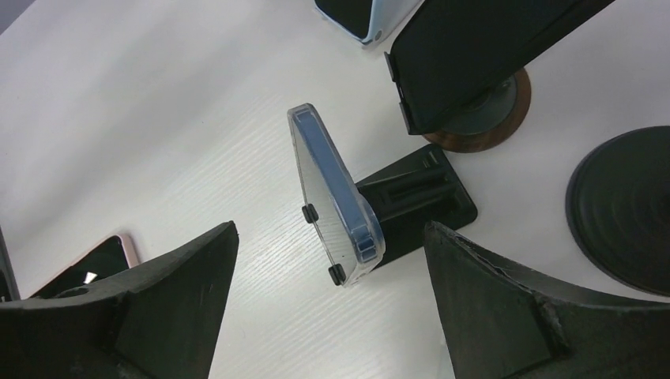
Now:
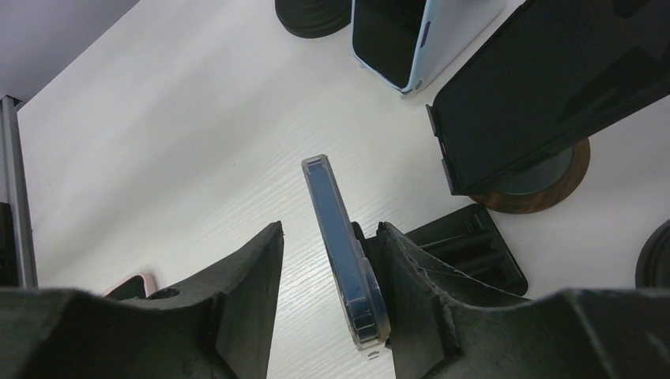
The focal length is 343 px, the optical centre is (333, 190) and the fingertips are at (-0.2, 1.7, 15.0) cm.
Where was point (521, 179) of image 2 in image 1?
[472, 120]
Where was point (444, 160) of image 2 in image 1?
[401, 103]
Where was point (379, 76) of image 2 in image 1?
[340, 28]
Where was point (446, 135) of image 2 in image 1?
[402, 79]
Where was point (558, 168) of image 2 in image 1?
[505, 108]
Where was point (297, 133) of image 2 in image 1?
[264, 88]
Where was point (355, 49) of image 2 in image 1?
[316, 1]
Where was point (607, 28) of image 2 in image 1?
out of view
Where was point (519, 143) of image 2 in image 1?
[462, 78]
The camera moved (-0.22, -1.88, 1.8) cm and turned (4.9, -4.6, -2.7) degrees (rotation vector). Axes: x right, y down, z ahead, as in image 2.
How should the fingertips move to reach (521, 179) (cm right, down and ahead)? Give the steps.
Match in image 1: (472, 120)
Lens distortion: small
With the camera's turn undone = (472, 120) rotated by (-4.9, 4.6, 2.7) degrees = (506, 155)
Parallax in y = 155 - 179 = -24 px
Pixels from centre = 155 - 190 = -35 px
Depth = (focal length * move down - pixels from centre * move ahead) / parallax = (343 * (-1.88) - (-35) * 1.8) / (-24) = (-644.84 - (-63)) / (-24) = -581.84 / (-24) = 24.2 cm
Right of the camera = (x - centre x) * depth / focal length = (521 - 333) * 24.2 / 343 = 13.3 cm
Down from the camera = (y - centre y) * depth / focal length = (179 - 190) * 24.2 / 343 = -0.8 cm
From the fingertips = (right, down, depth) - fingertips = (13.3, -0.8, 24.2) - (-0.2, 1.7, 15.0) = (13.5, -2.5, 9.2) cm
If I closed now, would that point be between the fingertips? no
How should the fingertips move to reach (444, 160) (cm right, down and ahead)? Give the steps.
Match in image 1: (401, 103)
Lens distortion: small
With the camera's turn undone = (401, 103) rotated by (-4.9, 4.6, 2.7) degrees = (432, 136)
Parallax in y = 136 - 160 = -24 px
Pixels from centre = 136 - 190 = -54 px
Depth = (focal length * move down - pixels from centre * move ahead) / parallax = (343 * (-1.88) - (-54) * 1.8) / (-24) = (-644.84 - (-97.2)) / (-24) = -547.64 / (-24) = 22.8 cm
Right of the camera = (x - centre x) * depth / focal length = (444 - 333) * 22.8 / 343 = 7.4 cm
Down from the camera = (y - centre y) * depth / focal length = (160 - 190) * 22.8 / 343 = -2.0 cm
From the fingertips = (right, down, depth) - fingertips = (7.4, -2.0, 22.8) - (-0.2, 1.7, 15.0) = (7.6, -3.7, 7.8) cm
If I closed now, would that point be between the fingertips? no
